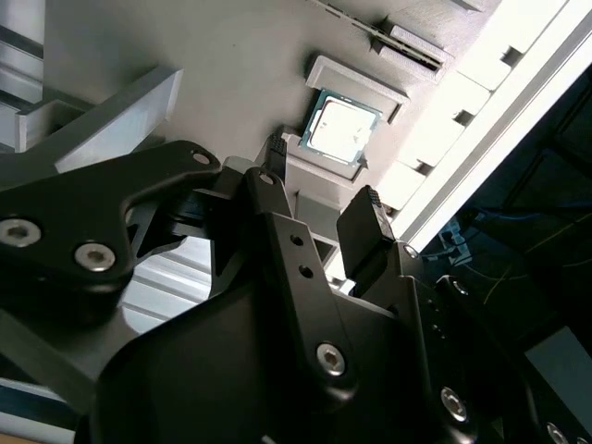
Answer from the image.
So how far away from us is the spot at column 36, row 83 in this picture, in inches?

Its depth is about 8.8 inches.

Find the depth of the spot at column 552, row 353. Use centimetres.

151.8 centimetres from the camera.

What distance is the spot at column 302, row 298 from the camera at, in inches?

Estimated at 2.9 inches.

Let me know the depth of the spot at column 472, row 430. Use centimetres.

The depth is 6.6 centimetres.

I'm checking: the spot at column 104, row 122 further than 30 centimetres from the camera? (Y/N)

N

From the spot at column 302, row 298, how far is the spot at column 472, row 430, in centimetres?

3.9 centimetres

